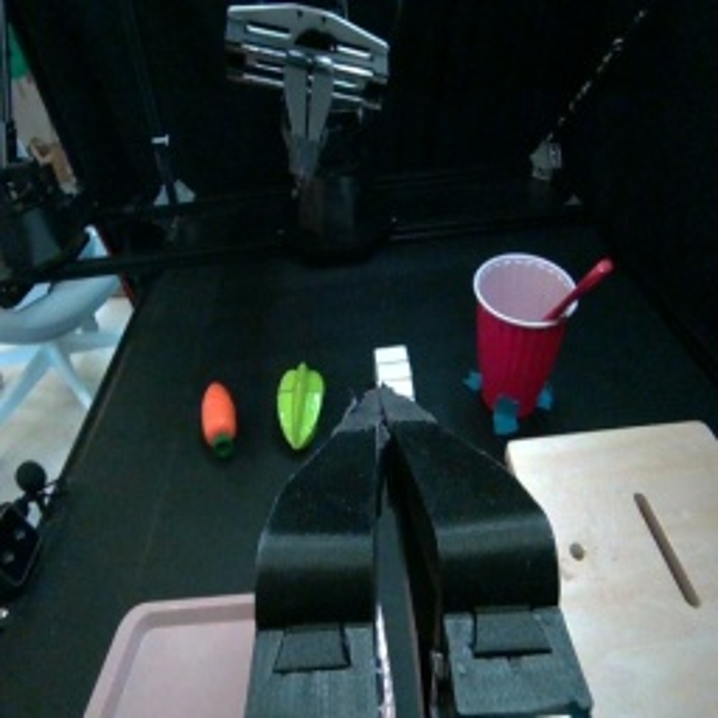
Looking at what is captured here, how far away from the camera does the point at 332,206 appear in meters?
0.678

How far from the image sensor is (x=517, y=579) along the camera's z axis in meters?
0.057

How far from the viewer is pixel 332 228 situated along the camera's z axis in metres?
0.690

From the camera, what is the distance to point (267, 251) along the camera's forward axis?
0.720 meters

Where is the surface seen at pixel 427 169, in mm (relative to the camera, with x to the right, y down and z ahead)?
(131, -277, 869)

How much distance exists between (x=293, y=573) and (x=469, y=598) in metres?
0.023

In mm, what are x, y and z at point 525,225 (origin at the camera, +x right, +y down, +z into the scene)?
(278, -166, 742)

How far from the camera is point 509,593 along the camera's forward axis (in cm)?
5.7

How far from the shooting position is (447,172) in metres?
0.861

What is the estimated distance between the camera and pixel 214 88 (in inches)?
30.58

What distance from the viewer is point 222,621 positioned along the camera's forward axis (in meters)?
0.356

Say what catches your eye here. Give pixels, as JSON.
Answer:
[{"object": "red straw", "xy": [587, 284]}]

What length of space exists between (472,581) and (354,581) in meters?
0.015
